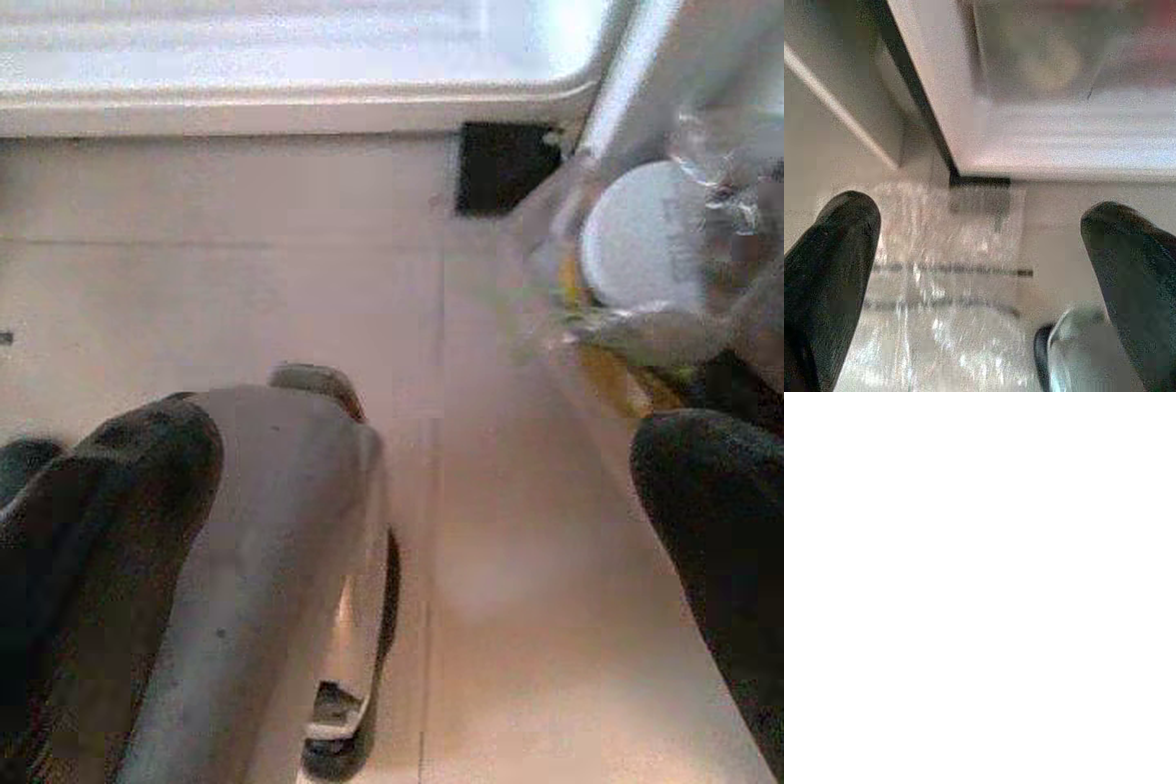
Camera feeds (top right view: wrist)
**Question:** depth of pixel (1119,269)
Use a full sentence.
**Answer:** The image puts pixel (1119,269) at a depth of 8.4 cm.

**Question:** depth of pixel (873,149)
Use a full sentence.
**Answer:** The image puts pixel (873,149) at a depth of 56.4 cm.

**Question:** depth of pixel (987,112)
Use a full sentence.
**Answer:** The image puts pixel (987,112) at a depth of 58.5 cm.

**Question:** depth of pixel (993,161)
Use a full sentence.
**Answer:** The image puts pixel (993,161) at a depth of 56.9 cm.

